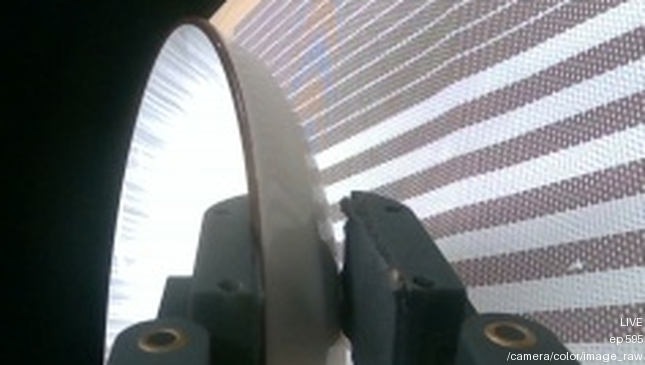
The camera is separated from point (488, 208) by 25 cm.
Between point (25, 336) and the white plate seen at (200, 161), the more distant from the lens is point (25, 336).
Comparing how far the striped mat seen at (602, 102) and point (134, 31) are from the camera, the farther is point (134, 31).
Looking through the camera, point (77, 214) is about 126 cm away.
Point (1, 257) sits 114 cm from the camera.
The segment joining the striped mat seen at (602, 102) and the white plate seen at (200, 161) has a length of 14 cm.
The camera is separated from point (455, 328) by 8 cm.
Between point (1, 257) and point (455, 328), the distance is 127 cm.
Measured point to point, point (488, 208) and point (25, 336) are 116 cm apart.
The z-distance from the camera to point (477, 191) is 25 cm.
